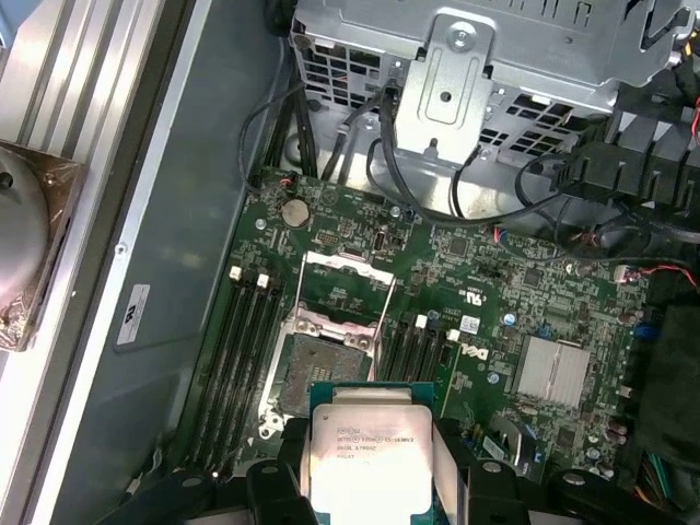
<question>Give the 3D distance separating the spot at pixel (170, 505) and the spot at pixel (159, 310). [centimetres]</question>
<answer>15.8</answer>
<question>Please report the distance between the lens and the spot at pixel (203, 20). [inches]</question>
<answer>7.1</answer>
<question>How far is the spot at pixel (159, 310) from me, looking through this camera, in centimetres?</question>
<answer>23.8</answer>
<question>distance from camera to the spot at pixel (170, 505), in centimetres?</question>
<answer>9.6</answer>
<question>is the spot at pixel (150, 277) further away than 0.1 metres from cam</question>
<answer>yes</answer>
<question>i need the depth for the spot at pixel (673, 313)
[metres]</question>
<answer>0.283</answer>
